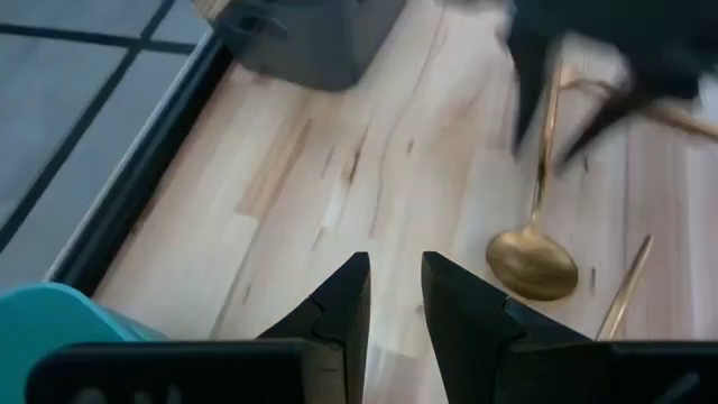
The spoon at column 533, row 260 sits 20.8 cm from the camera.
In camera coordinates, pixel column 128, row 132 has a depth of 143.9 cm.
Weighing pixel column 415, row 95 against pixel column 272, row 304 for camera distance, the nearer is pixel column 272, row 304.
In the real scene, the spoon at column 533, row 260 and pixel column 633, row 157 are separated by 10.4 cm, point to point.
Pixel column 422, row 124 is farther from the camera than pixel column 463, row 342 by 19.7 cm.
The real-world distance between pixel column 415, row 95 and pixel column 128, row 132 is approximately 152.8 cm.
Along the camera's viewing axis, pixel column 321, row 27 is 23.9 cm out.
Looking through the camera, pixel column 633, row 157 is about 23.5 cm away.
